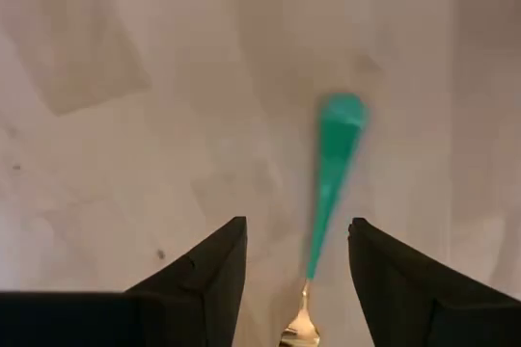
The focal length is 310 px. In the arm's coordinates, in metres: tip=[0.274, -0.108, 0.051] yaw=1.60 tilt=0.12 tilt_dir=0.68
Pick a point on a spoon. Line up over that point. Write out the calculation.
Spoon: at (330, 183)
Spot straight below the gripper: (281, 163)
Error right in the picture ≈ 0.026 m
Error up in the picture ≈ -0.012 m
Picture right, in the arm's axes = (cos(yaw), sin(yaw)) = (cos(1.60), sin(1.60)) = (-0.029, 1.000)
Picture up, in the arm's axes = (-sin(yaw), cos(yaw)) = (-1.000, -0.029)
Move = error right × picture right + error up × picture up = 0.026 × (-0.029, 1.000) + (-0.012) × (-1.000, -0.029) = (0.011, 0.026) m
New position = tip + move = (0.274, -0.108) + (0.011, 0.026) = (0.285, -0.082) m
Distance to move = √(0.011² + 0.026²) = 0.028 m
Lined up before the move (within 0.02 m)? 0.028 ≥ 0.02, so no
